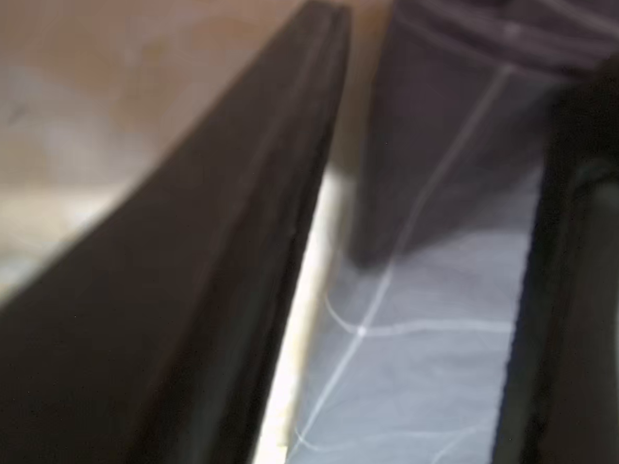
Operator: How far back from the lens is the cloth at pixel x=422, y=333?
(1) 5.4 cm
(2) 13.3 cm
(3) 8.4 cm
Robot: 2
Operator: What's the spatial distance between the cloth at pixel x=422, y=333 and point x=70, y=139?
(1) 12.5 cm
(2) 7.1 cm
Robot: 1
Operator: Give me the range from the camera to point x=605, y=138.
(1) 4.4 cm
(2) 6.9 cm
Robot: 2
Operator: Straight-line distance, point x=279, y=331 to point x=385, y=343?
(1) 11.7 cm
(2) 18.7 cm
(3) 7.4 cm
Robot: 3
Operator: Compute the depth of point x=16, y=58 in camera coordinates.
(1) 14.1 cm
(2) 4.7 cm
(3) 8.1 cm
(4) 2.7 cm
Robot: 3
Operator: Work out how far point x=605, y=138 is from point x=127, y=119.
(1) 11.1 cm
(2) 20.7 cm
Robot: 1
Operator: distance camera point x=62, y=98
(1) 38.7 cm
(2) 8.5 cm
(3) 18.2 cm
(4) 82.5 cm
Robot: 2
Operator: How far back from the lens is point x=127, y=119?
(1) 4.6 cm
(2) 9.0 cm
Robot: 2
